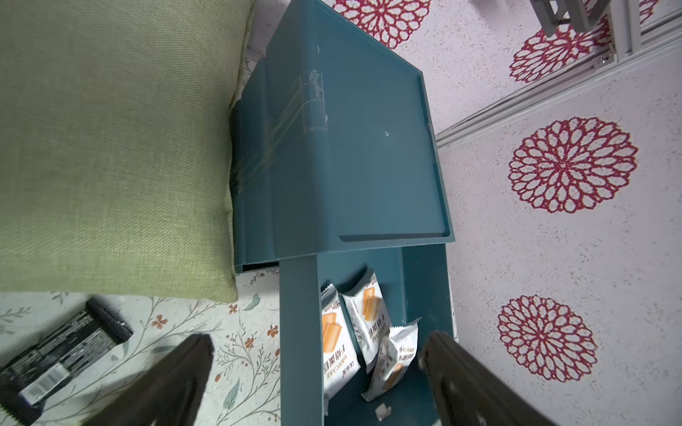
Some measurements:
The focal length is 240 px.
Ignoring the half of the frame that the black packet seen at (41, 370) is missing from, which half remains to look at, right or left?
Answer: left
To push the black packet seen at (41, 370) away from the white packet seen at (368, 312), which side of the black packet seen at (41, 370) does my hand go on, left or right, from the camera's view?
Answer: right
